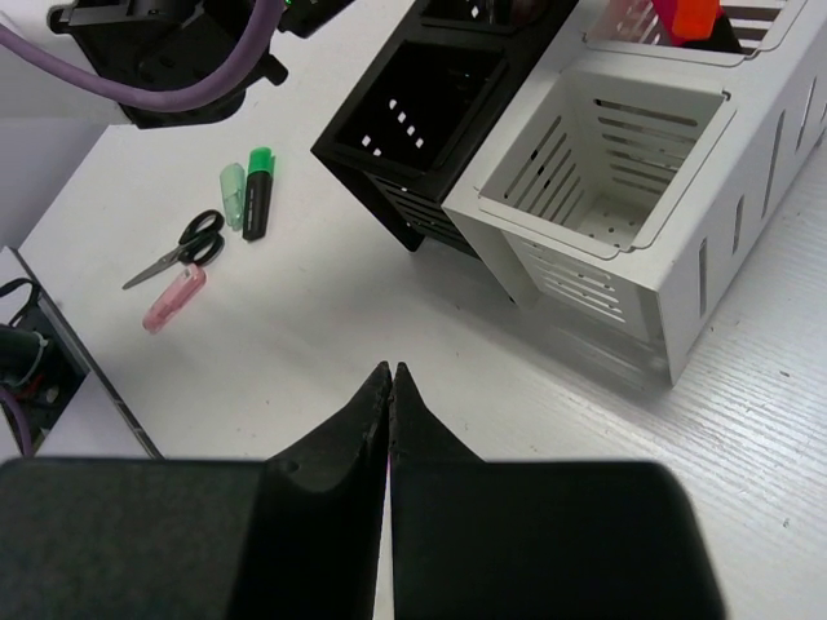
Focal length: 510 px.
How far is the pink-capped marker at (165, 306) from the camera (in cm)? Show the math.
Physical size: about 8.8 cm
Edge pixels: (146, 328), (202, 268)
Apparent size = sqrt((202 - 146)^2 + (328 - 268)^2) = 82 px
Distance from the camera = focal length * physical size / apparent size = 510 * 8.8 / 82 = 54.7 cm
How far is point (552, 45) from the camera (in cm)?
24.5
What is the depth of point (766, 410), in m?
0.258
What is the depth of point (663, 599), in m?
0.028
